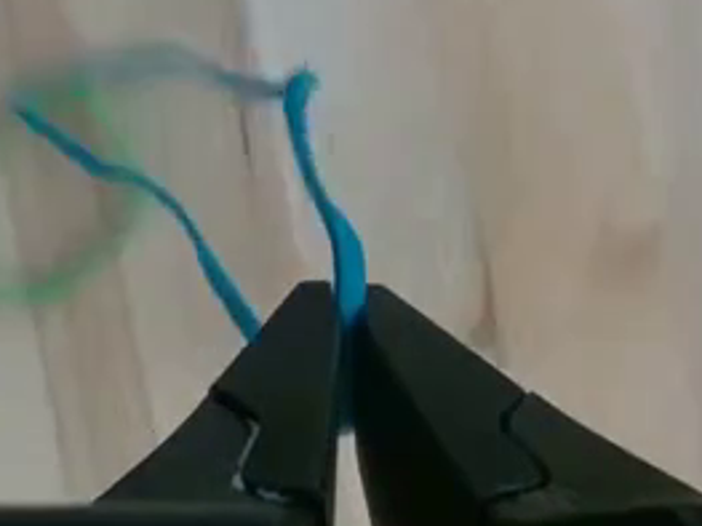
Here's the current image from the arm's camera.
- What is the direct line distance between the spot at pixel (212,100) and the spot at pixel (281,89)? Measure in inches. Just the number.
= 0.7
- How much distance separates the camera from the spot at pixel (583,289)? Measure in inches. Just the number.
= 8.8
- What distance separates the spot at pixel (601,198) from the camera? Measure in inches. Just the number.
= 8.7
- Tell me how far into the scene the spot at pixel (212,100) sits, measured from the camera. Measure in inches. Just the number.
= 8.5
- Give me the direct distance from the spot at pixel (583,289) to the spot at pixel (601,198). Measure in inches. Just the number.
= 0.9
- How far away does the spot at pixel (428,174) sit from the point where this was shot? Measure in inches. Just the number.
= 8.6
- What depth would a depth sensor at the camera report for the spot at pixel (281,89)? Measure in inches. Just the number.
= 8.5
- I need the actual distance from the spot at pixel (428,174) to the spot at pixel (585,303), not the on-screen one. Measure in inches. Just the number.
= 2.0
